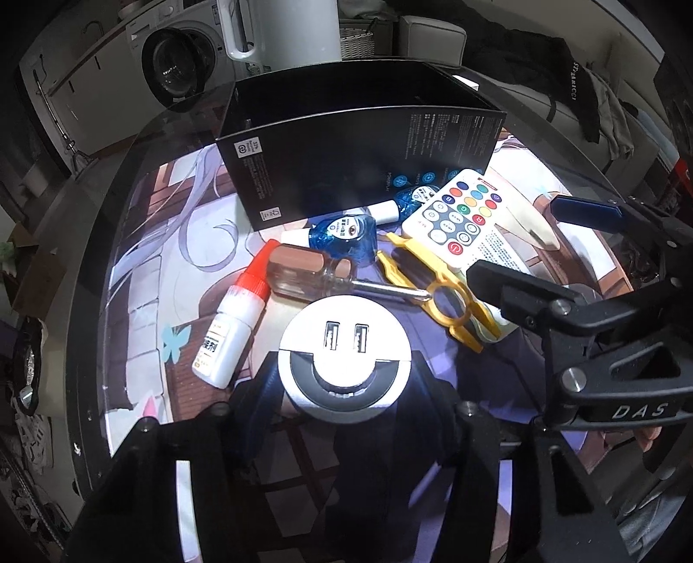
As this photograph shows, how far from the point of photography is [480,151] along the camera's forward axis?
0.149 m

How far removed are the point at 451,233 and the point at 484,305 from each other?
0.043 metres

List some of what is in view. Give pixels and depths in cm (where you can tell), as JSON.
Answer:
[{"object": "glass table", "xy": [130, 173]}, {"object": "black box", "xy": [360, 160], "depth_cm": 14.1}, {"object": "screwdriver", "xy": [312, 271], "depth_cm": 12.5}, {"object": "round USB socket hub", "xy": [344, 364], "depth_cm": 10.7}]

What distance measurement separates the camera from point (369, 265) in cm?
15.4

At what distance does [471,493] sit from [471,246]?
0.118 meters

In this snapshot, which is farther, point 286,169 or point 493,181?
point 493,181

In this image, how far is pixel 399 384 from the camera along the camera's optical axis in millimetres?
102

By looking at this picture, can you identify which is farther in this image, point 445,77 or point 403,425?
point 445,77

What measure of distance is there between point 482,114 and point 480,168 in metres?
0.049

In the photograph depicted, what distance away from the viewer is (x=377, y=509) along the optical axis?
0.304 feet

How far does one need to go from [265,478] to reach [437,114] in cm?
21.1

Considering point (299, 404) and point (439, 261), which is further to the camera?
point (439, 261)

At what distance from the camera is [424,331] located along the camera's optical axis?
135mm

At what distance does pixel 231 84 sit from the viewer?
0.360m

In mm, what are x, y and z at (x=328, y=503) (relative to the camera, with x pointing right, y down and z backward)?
(-8, 102, -95)

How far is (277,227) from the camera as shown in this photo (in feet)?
0.559

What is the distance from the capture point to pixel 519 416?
10.9cm

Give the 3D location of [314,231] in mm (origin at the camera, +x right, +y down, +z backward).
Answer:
(-17, -32, -150)
